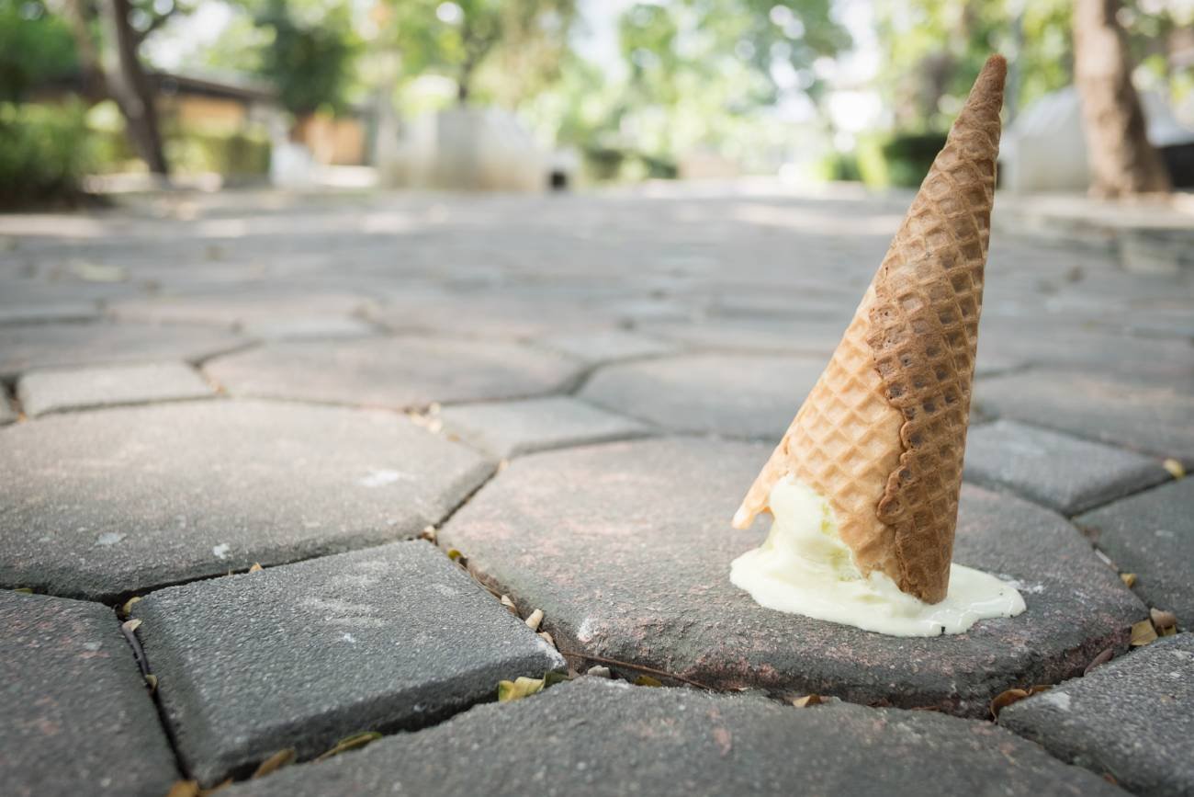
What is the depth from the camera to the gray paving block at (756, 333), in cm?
75.9
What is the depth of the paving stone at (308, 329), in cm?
71.5
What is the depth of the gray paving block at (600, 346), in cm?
68.9
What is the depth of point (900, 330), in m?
0.266
